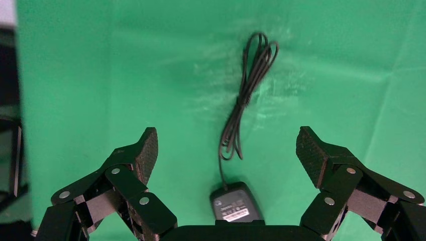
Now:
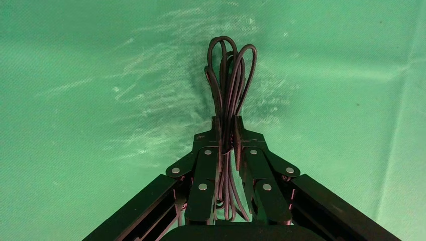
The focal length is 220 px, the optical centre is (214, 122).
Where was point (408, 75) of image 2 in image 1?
[392, 79]
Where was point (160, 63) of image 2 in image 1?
[226, 52]
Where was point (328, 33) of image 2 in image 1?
[338, 44]
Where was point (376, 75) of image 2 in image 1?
[369, 77]
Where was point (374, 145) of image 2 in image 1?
[362, 126]
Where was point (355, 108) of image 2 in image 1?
[351, 98]
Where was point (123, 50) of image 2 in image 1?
[205, 41]
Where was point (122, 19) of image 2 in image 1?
[207, 22]
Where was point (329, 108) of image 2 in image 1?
[333, 96]
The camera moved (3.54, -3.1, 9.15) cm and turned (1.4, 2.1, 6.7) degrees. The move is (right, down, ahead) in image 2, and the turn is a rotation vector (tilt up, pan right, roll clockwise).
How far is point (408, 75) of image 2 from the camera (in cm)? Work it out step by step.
Same point in image 1: (392, 79)
Lens distortion: small
With the camera's turn undone = (392, 79) rotated by (-1.4, -2.1, -6.7) degrees = (372, 66)
Shift in x = 372 - 408 = -36 px
Pixels from centre = 372 - 214 = 158 px
Depth = (focal length * move right - pixels from centre * move ahead) / shift = (220 * 3.54 - 158 * 9.15) / (-36) = (778.8 - 1445.7) / (-36) = -666.9 / (-36) = 18.5 cm
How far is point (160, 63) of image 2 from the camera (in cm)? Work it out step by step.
Same point in image 1: (226, 52)
Lens distortion: small
With the camera's turn undone = (226, 52) rotated by (-1.4, -2.1, -6.7) degrees = (210, 57)
Shift in x = 210 - 160 = 50 px
Pixels from centre = 210 - 214 = -4 px
Depth = (focal length * move right - pixels from centre * move ahead) / shift = (220 * 3.54 - (-4) * 9.15) / 50 = (778.8 - (-36.6)) / 50 = 815.4 / 50 = 16.3 cm
